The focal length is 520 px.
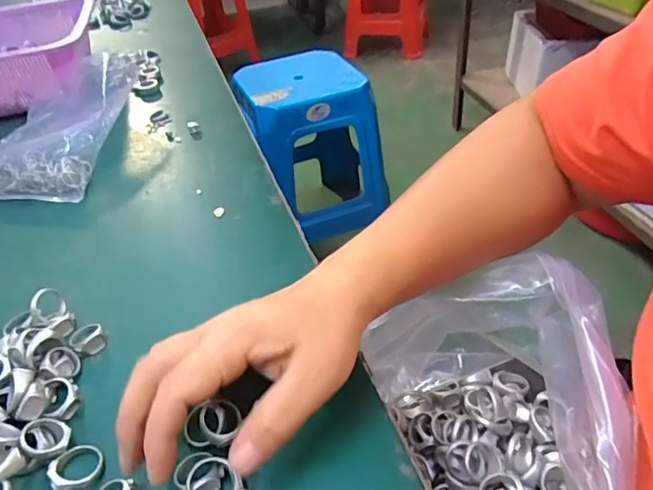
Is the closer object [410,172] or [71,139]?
[71,139]

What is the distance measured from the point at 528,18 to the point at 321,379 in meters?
1.51

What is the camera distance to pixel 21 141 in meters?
0.54

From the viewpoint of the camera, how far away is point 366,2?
2159mm

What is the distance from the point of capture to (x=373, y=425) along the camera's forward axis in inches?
11.03

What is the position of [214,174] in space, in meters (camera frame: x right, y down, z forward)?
(-0.108, -0.068, 0.491)

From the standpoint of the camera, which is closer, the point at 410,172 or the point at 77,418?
the point at 77,418

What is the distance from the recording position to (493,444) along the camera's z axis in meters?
0.33

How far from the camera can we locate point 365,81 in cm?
119.5

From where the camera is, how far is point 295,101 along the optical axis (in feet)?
3.82

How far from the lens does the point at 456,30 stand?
2.32 meters

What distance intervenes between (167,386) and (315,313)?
0.08 meters

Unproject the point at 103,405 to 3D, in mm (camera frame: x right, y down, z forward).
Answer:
(-134, 96, 308)

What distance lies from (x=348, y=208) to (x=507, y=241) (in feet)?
3.28

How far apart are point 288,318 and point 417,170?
5.422ft

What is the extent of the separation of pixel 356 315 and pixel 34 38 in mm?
783

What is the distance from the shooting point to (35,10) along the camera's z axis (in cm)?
73.3

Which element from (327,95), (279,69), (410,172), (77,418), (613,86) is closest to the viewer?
(613,86)

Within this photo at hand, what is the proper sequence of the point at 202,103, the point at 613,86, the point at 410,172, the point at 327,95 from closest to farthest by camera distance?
the point at 613,86 < the point at 202,103 < the point at 327,95 < the point at 410,172

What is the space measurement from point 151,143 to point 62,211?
131mm

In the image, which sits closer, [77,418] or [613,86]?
[613,86]

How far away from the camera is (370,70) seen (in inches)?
86.10

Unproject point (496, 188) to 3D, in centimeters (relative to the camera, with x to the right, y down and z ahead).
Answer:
(10.3, -3.4, 32.0)
